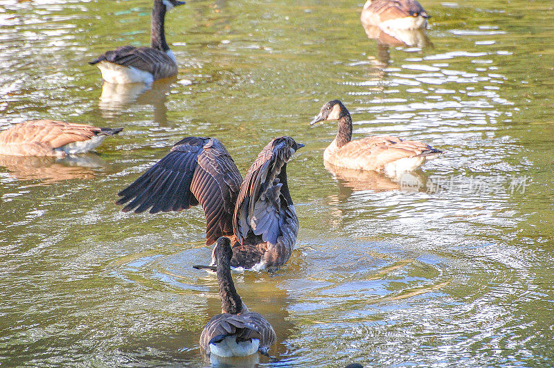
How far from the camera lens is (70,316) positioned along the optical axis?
10.9 meters

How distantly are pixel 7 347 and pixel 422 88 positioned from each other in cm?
1420

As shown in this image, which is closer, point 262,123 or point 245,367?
point 245,367

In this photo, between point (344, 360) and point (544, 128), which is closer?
point (344, 360)

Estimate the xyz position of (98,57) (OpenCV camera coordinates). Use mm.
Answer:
(-3260, -2311, 25187)

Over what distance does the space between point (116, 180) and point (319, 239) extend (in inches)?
157

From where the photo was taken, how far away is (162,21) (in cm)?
2831

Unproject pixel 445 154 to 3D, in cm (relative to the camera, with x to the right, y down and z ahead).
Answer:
(226, -39, 1844)

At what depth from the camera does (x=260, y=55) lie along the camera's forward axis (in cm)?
2833

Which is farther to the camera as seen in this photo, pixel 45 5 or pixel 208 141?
pixel 45 5

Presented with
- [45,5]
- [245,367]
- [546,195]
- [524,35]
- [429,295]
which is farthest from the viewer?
[45,5]

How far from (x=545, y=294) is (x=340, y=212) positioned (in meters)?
4.33

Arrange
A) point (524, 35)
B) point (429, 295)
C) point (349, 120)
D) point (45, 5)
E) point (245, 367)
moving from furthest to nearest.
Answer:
1. point (45, 5)
2. point (524, 35)
3. point (349, 120)
4. point (429, 295)
5. point (245, 367)

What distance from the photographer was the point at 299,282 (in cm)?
1225

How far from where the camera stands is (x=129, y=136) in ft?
67.2

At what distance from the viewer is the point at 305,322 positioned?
34.8ft

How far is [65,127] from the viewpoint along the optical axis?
19.2 meters

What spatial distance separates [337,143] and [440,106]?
3.42 m

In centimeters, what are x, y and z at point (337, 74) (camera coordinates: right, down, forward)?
(112, -203, 2548)

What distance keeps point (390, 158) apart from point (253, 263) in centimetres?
530

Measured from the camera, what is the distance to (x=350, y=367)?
327 inches

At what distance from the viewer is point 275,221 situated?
12.7 m

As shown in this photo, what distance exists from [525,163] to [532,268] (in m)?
5.43
